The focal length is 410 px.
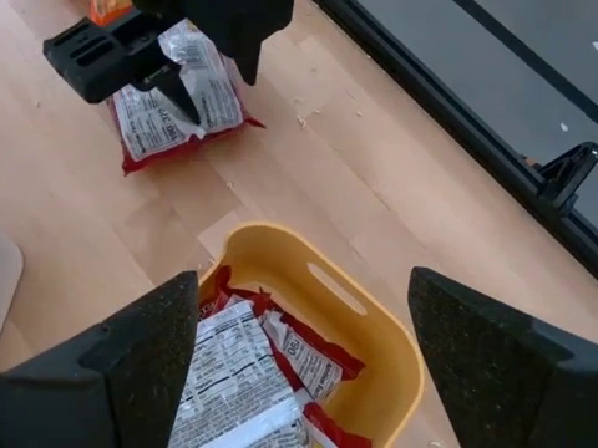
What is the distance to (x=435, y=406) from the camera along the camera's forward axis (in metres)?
0.31

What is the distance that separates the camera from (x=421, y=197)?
1.178 ft

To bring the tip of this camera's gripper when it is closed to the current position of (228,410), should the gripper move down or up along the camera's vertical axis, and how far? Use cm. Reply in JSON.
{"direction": "down", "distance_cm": 7.1}

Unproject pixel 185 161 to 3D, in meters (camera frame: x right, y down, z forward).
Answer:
(-0.096, -0.053, 0.333)

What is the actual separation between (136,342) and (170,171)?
0.915ft

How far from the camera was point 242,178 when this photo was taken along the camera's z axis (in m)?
0.34

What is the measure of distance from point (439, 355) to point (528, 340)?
2.8 cm

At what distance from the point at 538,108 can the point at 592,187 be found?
0.33 meters

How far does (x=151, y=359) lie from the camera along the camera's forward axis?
74mm

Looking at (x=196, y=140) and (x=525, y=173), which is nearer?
(x=196, y=140)

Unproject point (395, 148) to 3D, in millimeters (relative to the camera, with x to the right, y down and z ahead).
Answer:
(85, -67, 370)

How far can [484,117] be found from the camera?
1.49 metres

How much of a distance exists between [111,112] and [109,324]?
309 millimetres

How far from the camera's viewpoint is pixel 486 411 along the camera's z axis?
0.251ft

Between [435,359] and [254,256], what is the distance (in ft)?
0.64

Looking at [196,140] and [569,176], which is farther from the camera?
[569,176]

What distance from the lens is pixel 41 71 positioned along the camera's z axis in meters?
0.34

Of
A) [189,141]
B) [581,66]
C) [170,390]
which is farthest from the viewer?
[581,66]

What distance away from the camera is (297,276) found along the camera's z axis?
28.3 cm

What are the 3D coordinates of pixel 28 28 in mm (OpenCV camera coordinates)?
(-248, -180, 349)

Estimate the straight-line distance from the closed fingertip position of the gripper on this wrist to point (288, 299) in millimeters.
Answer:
197

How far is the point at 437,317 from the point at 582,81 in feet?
6.33

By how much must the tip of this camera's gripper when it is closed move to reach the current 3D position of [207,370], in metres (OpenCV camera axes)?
(-0.046, 0.053, 0.084)

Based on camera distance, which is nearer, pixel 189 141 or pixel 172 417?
pixel 172 417

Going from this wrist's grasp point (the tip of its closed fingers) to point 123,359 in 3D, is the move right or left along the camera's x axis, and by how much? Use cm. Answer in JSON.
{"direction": "left", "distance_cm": 3.0}

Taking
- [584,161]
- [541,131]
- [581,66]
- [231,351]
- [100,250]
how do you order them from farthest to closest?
1. [581,66]
2. [541,131]
3. [584,161]
4. [100,250]
5. [231,351]

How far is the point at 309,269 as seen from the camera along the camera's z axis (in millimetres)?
264
